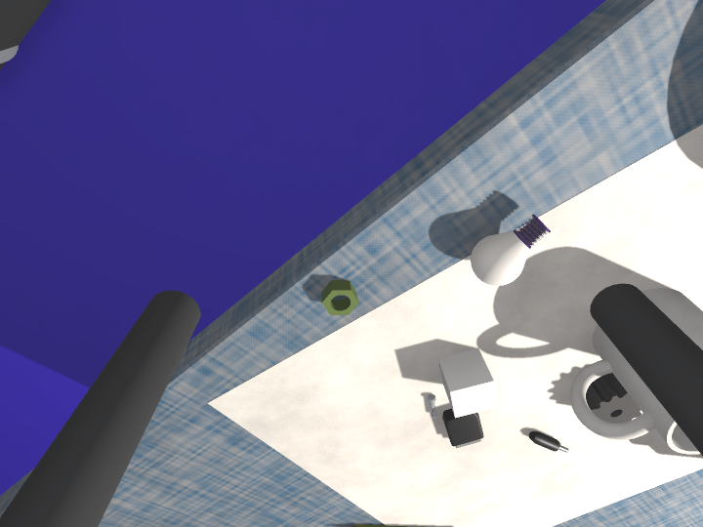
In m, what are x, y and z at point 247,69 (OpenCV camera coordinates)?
(-0.177, -0.330, 0.758)

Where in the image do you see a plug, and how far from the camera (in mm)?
(463, 428), 351 mm

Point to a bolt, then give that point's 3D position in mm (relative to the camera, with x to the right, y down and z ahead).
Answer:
(432, 404), at (61, 108, 339)

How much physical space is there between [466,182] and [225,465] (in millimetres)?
292

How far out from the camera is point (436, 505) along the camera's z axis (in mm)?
440

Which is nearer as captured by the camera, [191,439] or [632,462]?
[191,439]

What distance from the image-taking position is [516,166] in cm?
23.8

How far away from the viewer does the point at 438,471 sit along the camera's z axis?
15.93 inches

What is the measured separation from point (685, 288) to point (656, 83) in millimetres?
157

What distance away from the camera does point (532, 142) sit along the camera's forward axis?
23.1cm

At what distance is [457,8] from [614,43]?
2.049ft

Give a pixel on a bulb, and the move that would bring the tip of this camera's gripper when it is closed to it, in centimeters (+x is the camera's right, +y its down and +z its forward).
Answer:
[506, 253], offset (7.3, -1.6, 12.8)

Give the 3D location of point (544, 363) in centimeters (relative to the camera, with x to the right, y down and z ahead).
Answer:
(14.5, 7.5, 33.4)

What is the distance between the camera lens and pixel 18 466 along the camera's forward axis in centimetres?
128.8

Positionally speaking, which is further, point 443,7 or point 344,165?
point 344,165

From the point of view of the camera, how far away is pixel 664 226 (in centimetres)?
27.2

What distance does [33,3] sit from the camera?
2.055ft

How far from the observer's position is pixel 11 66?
71.6cm

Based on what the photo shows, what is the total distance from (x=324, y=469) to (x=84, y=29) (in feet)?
2.443

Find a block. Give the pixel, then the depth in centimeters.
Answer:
(468, 383), 29.5 centimeters

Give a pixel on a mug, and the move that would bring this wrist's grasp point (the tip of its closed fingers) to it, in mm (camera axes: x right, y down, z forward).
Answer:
(632,382), offset (169, 66, 172)

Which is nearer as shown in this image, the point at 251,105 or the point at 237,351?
the point at 237,351

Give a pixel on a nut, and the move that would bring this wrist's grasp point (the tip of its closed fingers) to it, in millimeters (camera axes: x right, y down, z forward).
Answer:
(341, 304), offset (-17, 15, 162)
